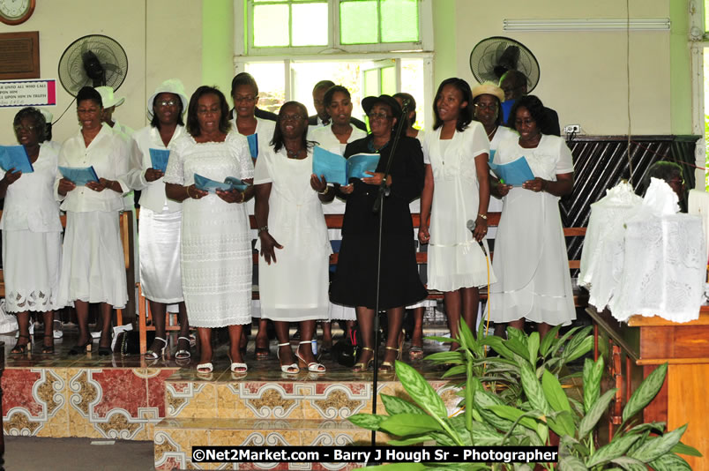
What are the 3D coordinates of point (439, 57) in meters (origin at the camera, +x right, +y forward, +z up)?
(0.89, 8.54, 1.86)

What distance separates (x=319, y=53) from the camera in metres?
8.65

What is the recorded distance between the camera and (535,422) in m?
2.27

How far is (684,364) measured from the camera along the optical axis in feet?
8.65

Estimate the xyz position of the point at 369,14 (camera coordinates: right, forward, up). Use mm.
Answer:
(163, 8625, 2334)

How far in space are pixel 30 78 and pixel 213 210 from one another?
4.96 metres

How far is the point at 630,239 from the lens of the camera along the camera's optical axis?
105 inches

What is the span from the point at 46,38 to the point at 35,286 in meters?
4.14

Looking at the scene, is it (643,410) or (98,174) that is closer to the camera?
(643,410)

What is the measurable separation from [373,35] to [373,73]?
0.39 m

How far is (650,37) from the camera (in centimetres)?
836

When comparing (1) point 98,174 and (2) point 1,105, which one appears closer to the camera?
(1) point 98,174

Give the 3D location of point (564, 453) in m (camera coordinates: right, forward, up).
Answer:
(0.54, 2.09, -0.56)

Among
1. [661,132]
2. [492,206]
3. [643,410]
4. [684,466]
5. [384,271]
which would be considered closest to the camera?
[684,466]

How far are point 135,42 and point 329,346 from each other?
4655 mm

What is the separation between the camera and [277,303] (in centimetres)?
495

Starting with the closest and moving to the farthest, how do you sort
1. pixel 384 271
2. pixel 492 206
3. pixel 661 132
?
pixel 384 271 → pixel 492 206 → pixel 661 132

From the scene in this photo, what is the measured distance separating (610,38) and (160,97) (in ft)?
16.7

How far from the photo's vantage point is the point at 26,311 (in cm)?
570

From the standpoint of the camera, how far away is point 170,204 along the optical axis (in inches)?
212

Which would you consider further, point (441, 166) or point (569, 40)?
point (569, 40)

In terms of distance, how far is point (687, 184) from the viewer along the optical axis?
7980mm

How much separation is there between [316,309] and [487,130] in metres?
1.64
